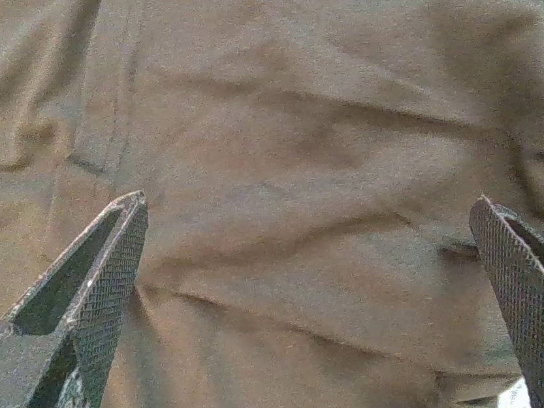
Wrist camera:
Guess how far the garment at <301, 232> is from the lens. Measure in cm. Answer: 14.3 cm.
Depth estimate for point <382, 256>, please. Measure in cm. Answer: 13.9 cm.
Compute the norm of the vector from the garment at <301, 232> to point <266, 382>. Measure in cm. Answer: 5.6 cm.
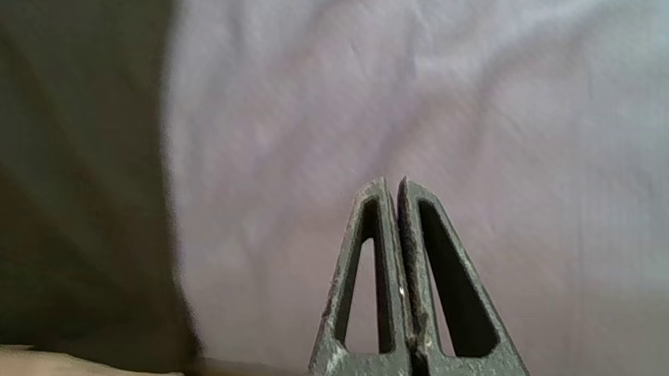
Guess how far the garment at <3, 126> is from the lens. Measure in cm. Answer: 31.0 cm.
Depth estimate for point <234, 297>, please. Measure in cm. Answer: 27.7 cm.
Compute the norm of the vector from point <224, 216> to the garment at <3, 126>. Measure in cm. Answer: 14.9 cm.
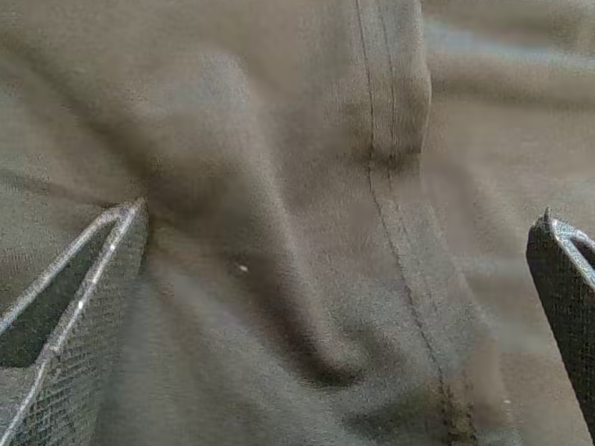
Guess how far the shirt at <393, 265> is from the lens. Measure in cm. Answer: 13.1 cm.
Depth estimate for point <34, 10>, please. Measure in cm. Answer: 11.9 cm.
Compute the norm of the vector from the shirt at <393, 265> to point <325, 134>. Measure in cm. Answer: 3.9 cm.
